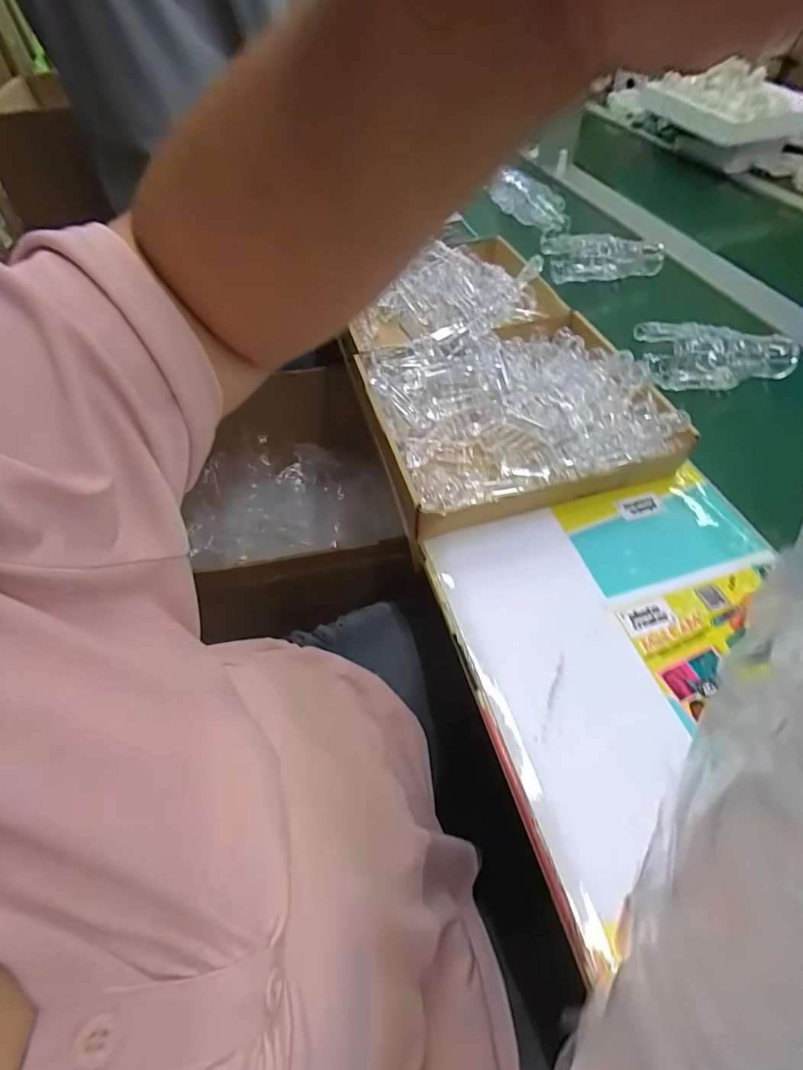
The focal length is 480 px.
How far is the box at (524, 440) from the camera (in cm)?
56.4
